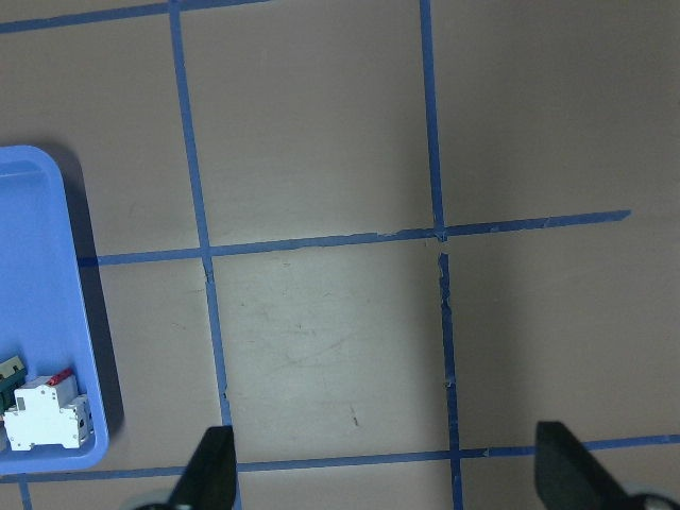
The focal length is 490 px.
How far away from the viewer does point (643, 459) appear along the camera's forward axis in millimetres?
518

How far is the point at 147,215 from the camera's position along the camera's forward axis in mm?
500

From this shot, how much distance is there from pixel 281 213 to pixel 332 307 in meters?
0.110

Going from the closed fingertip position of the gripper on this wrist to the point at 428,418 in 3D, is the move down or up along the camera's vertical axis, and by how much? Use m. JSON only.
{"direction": "down", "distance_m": 0.115}

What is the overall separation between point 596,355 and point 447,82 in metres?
0.314

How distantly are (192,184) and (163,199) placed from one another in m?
0.035

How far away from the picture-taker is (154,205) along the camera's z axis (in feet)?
1.636

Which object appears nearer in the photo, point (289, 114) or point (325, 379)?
point (289, 114)

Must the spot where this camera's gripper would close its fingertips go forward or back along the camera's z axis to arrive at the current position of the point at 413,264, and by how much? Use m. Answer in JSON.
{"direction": "forward", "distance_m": 0.337}

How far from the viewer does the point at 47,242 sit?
50.7 cm

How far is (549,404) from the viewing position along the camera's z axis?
1.683ft

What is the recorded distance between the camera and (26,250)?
50.9cm

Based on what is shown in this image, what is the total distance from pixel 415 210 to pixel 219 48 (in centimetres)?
24.7

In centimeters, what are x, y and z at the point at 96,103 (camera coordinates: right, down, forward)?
(-24.6, -14.9, 48.6)

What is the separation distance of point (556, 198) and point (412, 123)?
0.159 meters

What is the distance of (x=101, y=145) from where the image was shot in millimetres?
492

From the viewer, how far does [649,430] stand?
51.3cm

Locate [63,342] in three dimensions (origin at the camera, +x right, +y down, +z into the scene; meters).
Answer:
(-0.299, 0.094, 0.521)

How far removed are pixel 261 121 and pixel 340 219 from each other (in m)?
0.123

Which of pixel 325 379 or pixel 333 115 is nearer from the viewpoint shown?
pixel 333 115

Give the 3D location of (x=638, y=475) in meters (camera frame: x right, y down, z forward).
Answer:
(0.313, 0.236, 0.521)

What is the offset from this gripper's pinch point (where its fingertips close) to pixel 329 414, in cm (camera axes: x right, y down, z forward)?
(-2.8, 11.3, 36.4)

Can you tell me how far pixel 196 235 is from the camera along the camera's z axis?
0.502 meters

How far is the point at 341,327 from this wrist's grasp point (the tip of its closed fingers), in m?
0.350
